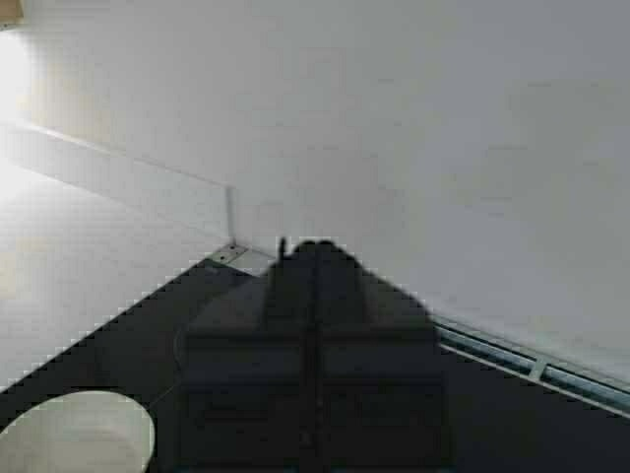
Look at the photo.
**Depth of the spot at pixel x=298, y=129 from the viewer?
A) 416 mm
B) 617 mm
C) 916 mm**
C)

**Check: the spot at pixel x=444, y=299 nearer than 410 mm to camera?
A) Yes
B) No**
B)

**Camera-wise, the spot at pixel x=487, y=321 or the spot at pixel x=78, y=183, which is closer?
A) the spot at pixel x=78, y=183
B) the spot at pixel x=487, y=321**
B)

**Guess how far the spot at pixel x=610, y=184 is from the lens.
A) 716 mm
B) 1132 mm**
A)

**The spot at pixel x=173, y=242 — depth?
A) 1071 mm
B) 1753 mm**
A)

